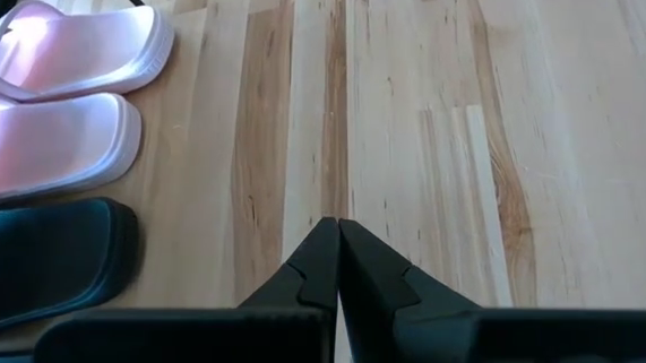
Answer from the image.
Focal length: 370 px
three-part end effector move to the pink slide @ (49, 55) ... left 0.259 m, up 0.043 m, forward 0.264 m
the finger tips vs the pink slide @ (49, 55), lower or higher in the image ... lower
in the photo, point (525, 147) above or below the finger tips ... above
